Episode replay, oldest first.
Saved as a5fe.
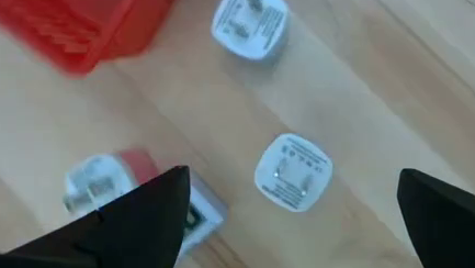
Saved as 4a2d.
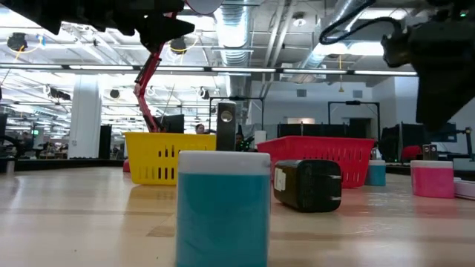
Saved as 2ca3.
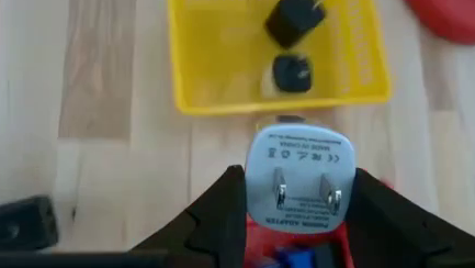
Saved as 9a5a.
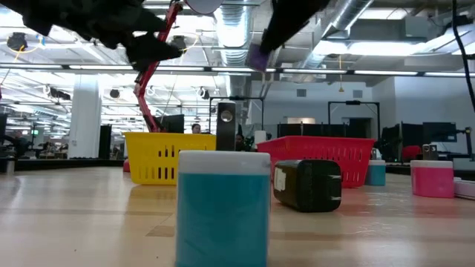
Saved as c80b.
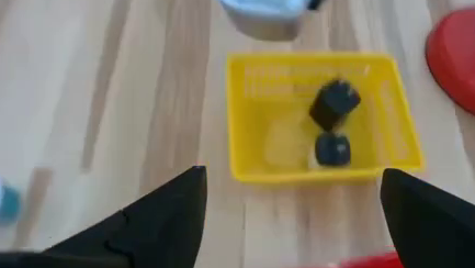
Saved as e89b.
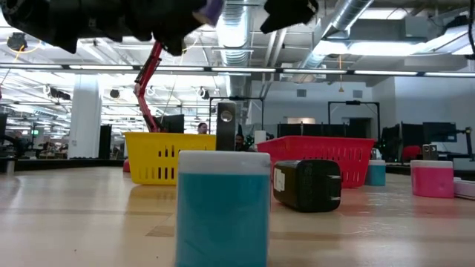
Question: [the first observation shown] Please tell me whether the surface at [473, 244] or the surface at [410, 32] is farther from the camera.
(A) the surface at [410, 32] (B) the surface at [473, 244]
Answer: A

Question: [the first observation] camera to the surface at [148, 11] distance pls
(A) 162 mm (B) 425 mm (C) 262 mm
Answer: A

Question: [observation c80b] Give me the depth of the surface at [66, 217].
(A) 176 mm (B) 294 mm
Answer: B

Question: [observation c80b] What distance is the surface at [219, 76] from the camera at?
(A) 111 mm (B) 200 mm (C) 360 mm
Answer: C

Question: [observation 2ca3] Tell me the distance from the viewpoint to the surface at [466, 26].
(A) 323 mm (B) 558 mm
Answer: A

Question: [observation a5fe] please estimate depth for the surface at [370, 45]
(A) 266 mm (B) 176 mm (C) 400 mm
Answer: B

